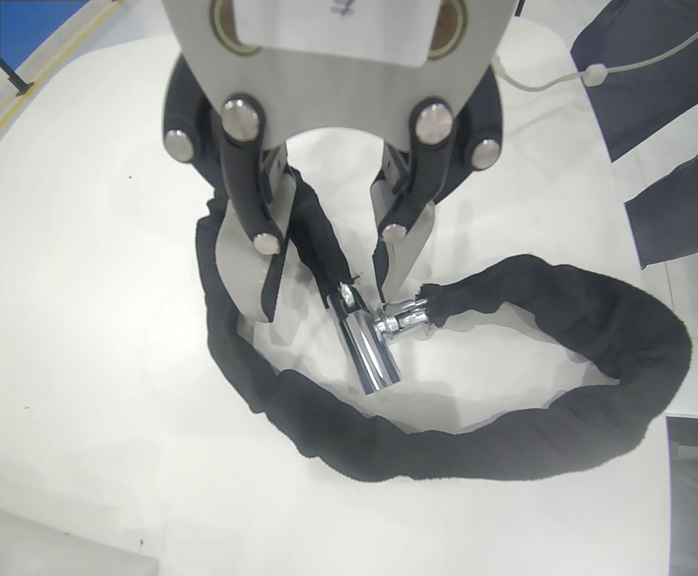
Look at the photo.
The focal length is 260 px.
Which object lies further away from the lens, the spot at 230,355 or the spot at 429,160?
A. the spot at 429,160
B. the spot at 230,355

B. the spot at 230,355

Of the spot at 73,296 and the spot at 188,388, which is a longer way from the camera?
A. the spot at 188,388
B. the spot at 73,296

B. the spot at 73,296

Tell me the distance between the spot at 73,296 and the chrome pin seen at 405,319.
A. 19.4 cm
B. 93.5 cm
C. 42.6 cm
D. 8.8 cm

A. 19.4 cm

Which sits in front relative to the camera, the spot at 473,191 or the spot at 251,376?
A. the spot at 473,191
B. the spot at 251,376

B. the spot at 251,376

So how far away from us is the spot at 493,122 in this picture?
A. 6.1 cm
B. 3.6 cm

A. 6.1 cm

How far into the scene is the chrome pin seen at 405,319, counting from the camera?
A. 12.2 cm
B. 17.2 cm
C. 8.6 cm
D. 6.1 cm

A. 12.2 cm

